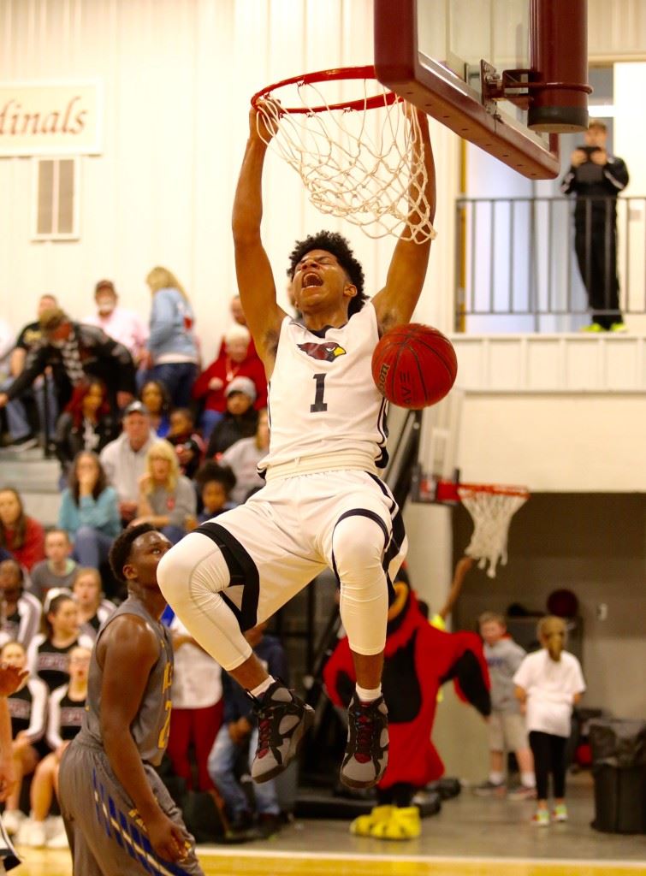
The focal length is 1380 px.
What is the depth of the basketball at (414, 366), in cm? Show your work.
Opposite edges: (414, 323), (414, 410)
Physical size ≈ 27.7 cm
Size in pixels = 410 − 323 = 87 px
Depth = focal length × physical size ÷ size in pixels = 1380 × 27.7 ÷ 87 = 439.4 cm
